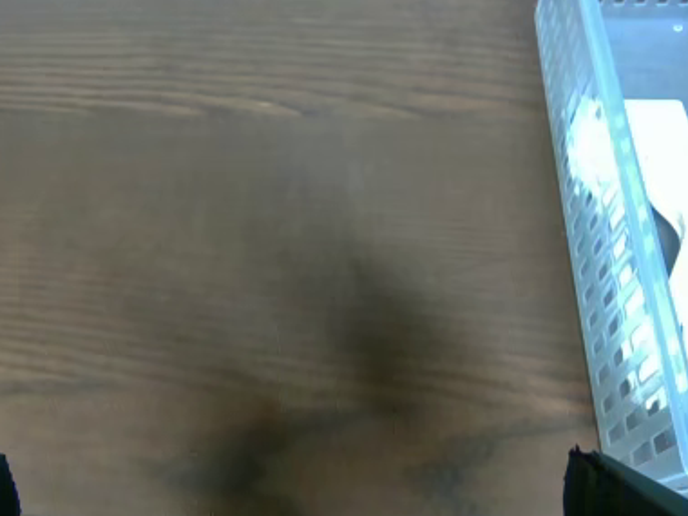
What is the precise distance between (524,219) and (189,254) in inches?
7.12

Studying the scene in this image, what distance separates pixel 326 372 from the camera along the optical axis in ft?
0.917

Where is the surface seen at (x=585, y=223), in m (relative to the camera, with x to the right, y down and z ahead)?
(0.114, -0.016, 0.295)

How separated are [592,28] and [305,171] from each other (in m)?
0.158

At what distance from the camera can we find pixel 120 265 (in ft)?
1.009

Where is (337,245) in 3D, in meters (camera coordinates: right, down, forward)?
(-0.004, -0.007, 0.317)

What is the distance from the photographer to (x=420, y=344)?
0.288 meters

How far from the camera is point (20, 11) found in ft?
1.388

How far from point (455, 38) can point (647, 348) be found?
0.256 meters

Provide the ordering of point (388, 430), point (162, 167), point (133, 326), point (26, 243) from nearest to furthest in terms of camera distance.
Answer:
1. point (388, 430)
2. point (133, 326)
3. point (26, 243)
4. point (162, 167)

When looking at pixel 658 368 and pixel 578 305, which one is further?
pixel 578 305

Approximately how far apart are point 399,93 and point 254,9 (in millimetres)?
131

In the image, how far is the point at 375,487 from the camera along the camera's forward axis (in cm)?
25.3

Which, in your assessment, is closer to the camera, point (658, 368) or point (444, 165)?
point (658, 368)

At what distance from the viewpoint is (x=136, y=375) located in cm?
27.5

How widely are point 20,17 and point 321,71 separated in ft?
0.772

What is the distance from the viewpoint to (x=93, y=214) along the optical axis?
32.5 cm

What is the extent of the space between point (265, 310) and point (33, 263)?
13.3cm

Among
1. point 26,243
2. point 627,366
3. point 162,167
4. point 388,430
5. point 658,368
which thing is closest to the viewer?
point 658,368

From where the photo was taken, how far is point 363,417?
269mm

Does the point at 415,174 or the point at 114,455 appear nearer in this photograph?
the point at 114,455

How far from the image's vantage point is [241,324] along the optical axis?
29.1 cm

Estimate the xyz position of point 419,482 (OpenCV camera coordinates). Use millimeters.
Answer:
(32, 97, 255)
